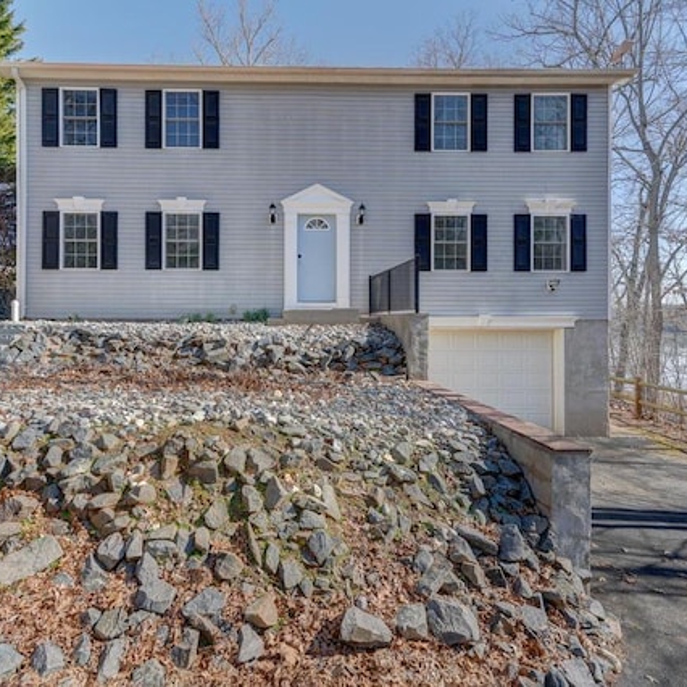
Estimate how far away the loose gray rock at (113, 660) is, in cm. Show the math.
Endpoints: (117, 638), (104, 682)
Physical size ~ 23.0 cm
Size in the image = sqrt((117 - 104)**2 + (682 - 638)**2) = 46 px
Focal length ~ 490 px
Depth = focal length * physical size / size in the image = 490 * 23.0 / 46 = 245.0 cm
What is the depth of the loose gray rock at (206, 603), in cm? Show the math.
Endpoints: (184, 604), (225, 604)
Physical size ~ 22.6 cm
Size in the image = 225 - 184 = 41 px
Depth = focal length * physical size / size in the image = 490 * 22.6 / 41 = 270.1 cm
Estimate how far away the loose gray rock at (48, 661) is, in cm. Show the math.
Endpoints: (48, 641), (48, 675)
Physical size ~ 16.9 cm
Size in the image = 675 - 641 = 34 px
Depth = focal length * physical size / size in the image = 490 * 16.9 / 34 = 243.6 cm
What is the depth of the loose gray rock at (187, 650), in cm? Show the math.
Endpoints: (191, 627), (180, 668)
Physical size ~ 21.5 cm
Size in the image = sqrt((191 - 180)**2 + (668 - 627)**2) = 42 px
Depth = focal length * physical size / size in the image = 490 * 21.5 / 42 = 250.8 cm
